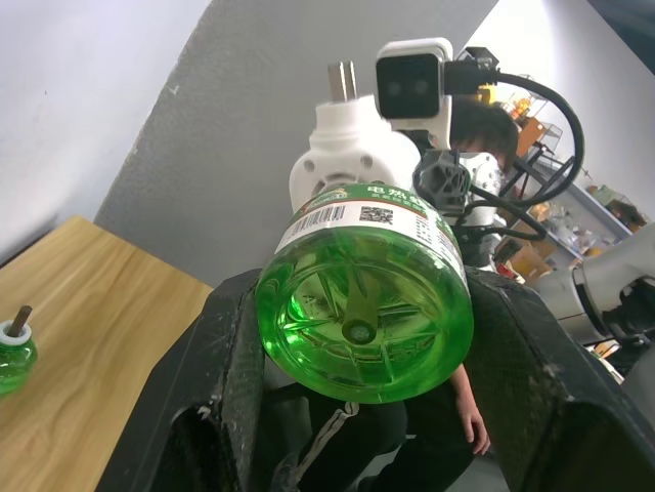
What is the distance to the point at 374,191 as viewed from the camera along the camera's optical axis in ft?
0.323

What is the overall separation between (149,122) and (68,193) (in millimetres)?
217

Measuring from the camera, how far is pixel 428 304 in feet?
0.272

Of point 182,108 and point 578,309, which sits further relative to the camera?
point 182,108

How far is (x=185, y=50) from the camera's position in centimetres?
62.9

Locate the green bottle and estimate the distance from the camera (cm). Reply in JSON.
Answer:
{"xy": [363, 309], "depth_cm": 8.8}

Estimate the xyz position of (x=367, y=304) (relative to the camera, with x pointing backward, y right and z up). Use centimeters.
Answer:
(-8.7, 0.9, -1.3)

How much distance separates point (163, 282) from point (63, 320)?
14.8 centimetres

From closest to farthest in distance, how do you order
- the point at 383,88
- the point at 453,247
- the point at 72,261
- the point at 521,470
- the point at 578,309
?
the point at 521,470, the point at 453,247, the point at 383,88, the point at 578,309, the point at 72,261

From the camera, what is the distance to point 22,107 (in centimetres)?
30.3

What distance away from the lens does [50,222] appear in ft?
1.623

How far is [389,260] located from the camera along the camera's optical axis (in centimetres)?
8.0

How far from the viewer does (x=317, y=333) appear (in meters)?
0.093

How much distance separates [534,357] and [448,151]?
18.9 centimetres

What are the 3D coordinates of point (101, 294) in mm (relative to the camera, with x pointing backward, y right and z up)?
(-448, -253, -58)

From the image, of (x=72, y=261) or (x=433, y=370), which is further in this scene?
(x=72, y=261)

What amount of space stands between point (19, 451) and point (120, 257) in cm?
27.3

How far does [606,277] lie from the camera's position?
300 mm
